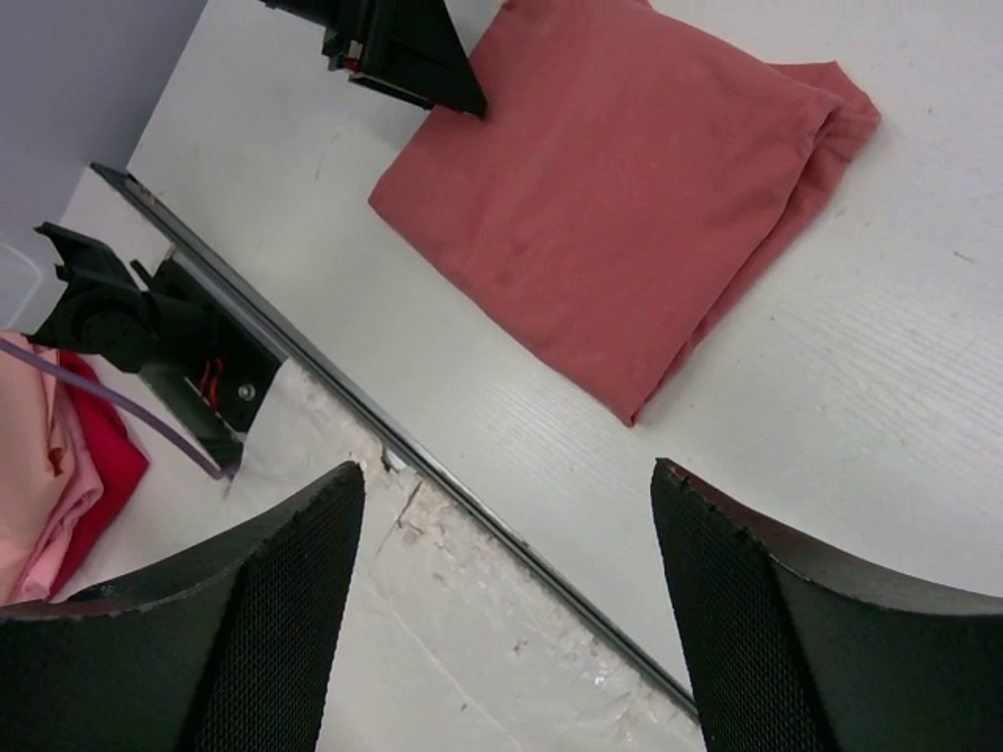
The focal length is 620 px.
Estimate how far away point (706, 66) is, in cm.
35.1
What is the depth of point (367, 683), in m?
0.43
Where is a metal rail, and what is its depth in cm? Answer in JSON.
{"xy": [392, 423], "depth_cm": 45.6}
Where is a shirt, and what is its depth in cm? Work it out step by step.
Pixel: (627, 188)
Opposite edges: (498, 323), (715, 38)
Apparent size = sqrt((715 - 498)**2 + (323 - 38)**2) = 358 px
Real size ~ 20.9 cm
Distance = focal length * real size / apparent size = 620 * 20.9 / 358 = 36.2 cm
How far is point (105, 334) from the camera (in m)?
0.44
